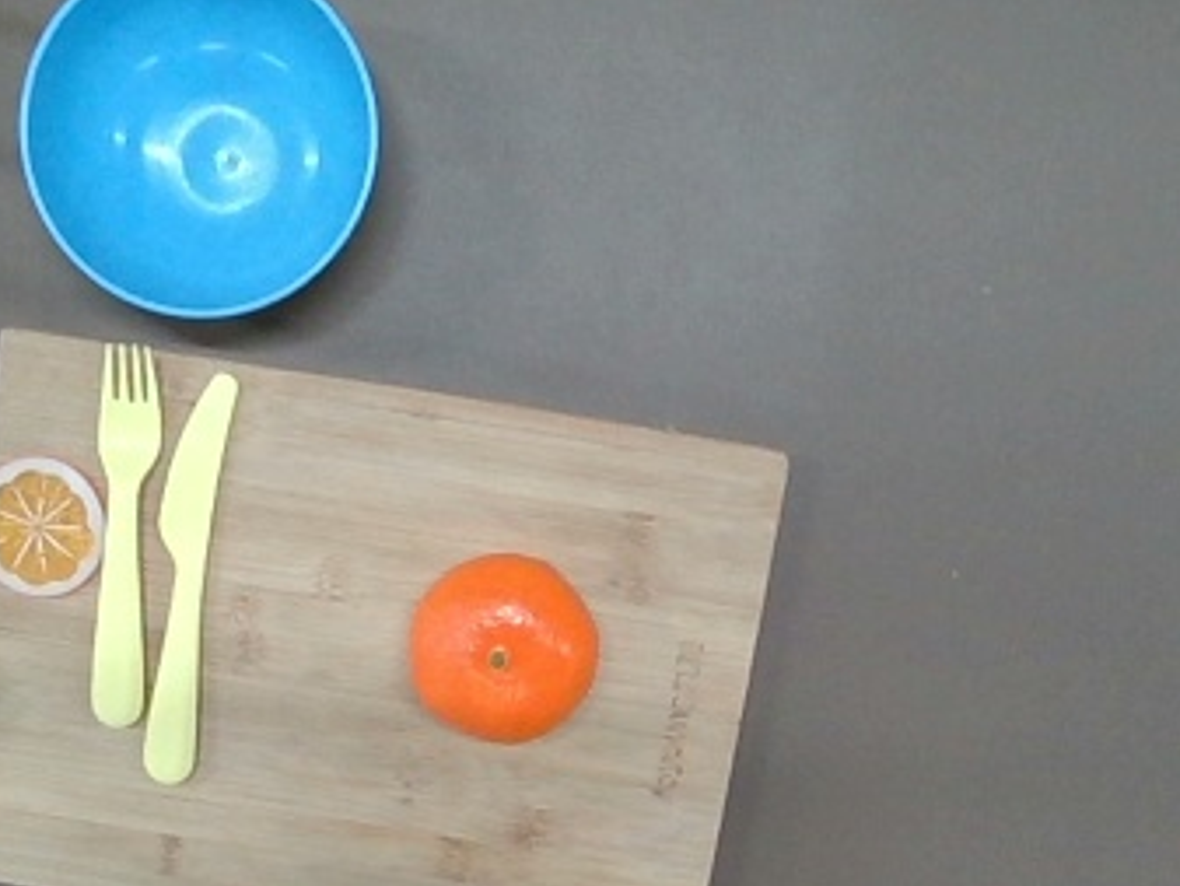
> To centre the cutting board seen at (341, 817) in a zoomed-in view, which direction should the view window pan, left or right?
left
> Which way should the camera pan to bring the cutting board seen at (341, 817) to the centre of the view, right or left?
left
